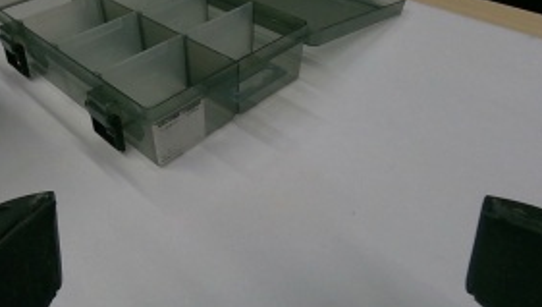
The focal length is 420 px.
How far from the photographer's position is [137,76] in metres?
0.245

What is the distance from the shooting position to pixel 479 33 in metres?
0.355

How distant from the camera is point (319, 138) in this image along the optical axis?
258 mm

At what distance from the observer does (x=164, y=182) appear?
22.5cm

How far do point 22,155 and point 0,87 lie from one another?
84mm

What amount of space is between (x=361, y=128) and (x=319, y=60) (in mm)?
79

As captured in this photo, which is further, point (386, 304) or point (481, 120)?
point (481, 120)

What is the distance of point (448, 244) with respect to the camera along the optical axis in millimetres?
205

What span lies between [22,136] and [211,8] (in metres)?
0.167

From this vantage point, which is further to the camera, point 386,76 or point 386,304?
point 386,76

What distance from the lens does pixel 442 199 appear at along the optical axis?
225 millimetres

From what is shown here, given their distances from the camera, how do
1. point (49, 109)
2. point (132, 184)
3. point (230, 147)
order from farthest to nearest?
point (49, 109), point (230, 147), point (132, 184)

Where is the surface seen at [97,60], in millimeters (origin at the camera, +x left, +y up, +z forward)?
(116, 62, 272)

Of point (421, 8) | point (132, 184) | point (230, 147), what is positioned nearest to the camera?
point (132, 184)

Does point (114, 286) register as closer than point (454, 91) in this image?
Yes

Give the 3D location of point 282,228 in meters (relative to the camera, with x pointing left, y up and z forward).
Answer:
(-0.005, -0.037, 0.207)

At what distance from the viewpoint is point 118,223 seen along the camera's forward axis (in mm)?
204

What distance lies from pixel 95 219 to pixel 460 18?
333 mm

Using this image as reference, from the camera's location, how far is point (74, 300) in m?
0.172

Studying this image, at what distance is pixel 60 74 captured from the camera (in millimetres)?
264

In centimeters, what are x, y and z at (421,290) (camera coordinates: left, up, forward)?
(-6.4, -5.9, 18.6)

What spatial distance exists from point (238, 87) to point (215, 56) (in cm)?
2.3

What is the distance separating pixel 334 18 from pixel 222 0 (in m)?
0.098
